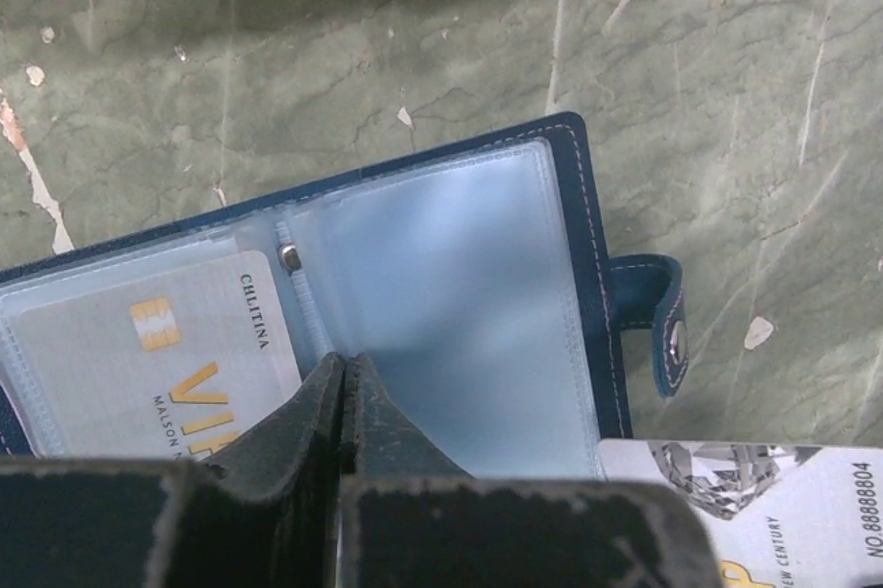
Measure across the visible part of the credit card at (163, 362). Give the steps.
Actual span ~ 6.2 cm
Endpoints: (27, 381), (291, 345)
Span in the image = sqrt((291 - 27)**2 + (381 - 345)**2) = 266 px
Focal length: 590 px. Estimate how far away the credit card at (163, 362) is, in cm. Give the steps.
Depth = focal length * actual span / span in the image = 590 * 6.2 / 266 = 13.8 cm
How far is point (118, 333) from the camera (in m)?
0.137
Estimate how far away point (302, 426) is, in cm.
9.5
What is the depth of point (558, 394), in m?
0.158
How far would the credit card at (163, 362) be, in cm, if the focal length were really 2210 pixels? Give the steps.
Depth = focal length * actual span / span in the image = 2210 * 6.2 / 266 = 51.5 cm
